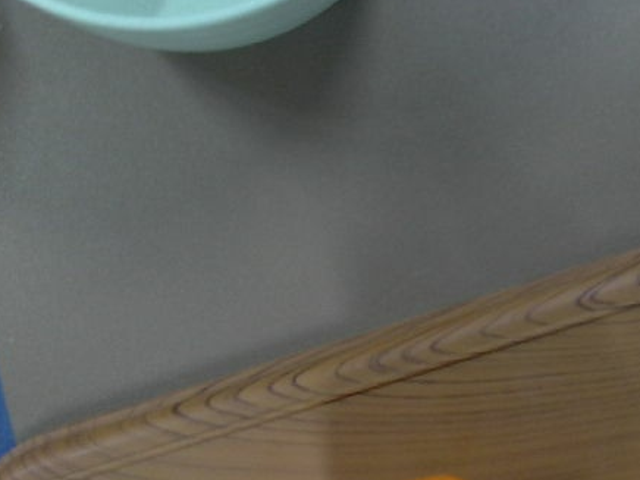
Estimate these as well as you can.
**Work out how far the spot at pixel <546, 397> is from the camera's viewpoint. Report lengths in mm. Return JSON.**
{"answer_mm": 179}

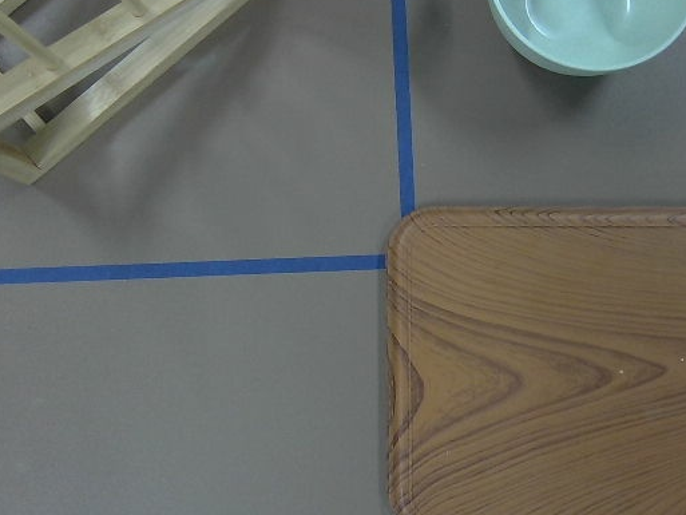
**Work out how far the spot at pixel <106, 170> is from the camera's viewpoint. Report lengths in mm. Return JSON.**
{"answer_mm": 423}

